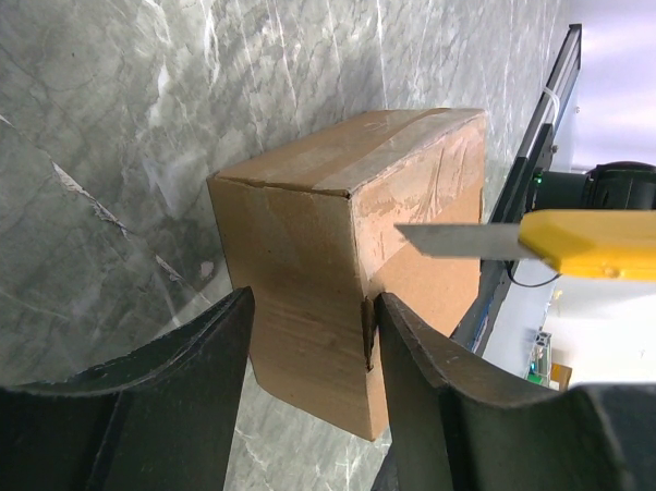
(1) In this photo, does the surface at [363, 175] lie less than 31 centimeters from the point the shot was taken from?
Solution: yes
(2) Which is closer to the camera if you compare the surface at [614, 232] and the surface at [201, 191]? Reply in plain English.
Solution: The surface at [614, 232] sits closer.
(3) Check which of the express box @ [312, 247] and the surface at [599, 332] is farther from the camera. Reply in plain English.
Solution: The surface at [599, 332], I'd say.
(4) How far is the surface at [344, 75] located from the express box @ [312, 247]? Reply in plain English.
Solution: 10.8 centimeters
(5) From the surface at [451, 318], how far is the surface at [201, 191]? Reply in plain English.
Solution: ~12.9 centimeters
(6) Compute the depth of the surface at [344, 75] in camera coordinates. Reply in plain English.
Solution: 20.2 centimeters from the camera.
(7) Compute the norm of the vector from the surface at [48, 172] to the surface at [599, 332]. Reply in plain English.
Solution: Best guess: 165.1 centimeters.
